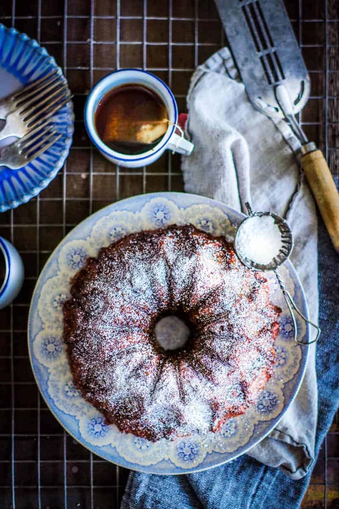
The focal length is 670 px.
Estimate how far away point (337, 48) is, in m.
0.75
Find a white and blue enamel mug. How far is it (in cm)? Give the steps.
Position in the image: (165, 139)
Endpoints: (101, 81), (187, 155)
Size in pixels = sqrt((187 - 101)^2 + (155 - 81)^2) = 113 px
Real size ≈ 11.5 cm
Distance = focal length * real size / size in pixels = 670 * 11.5 / 113 = 68.2 cm
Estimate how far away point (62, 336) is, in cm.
68.9
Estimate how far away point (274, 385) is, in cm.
69.6
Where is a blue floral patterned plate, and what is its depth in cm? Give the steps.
Position in the image: (61, 371)
Endpoints: (77, 227), (232, 457)
Size in pixels = sqrt((232 - 77)^2 + (457 - 227)^2) = 277 px
Real size ≈ 28.5 cm
Distance = focal length * real size / size in pixels = 670 * 28.5 / 277 = 68.9 cm
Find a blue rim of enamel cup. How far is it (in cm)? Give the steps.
Position in the image: (90, 129)
Endpoints: (91, 141), (169, 88)
Size in pixels = sqrt((169 - 91)^2 + (141 - 88)^2) = 94 px
Real size ≈ 9.4 cm
Distance = focal length * real size / size in pixels = 670 * 9.4 / 94 = 67.0 cm
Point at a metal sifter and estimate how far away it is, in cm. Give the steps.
Position in the image: (269, 253)
Endpoints: (245, 203), (310, 343)
Size in pixels = sqrt((310 - 245)^2 + (343 - 203)^2) = 154 px
Real size ≈ 15.5 cm
Distance = focal length * real size / size in pixels = 670 * 15.5 / 154 = 67.4 cm
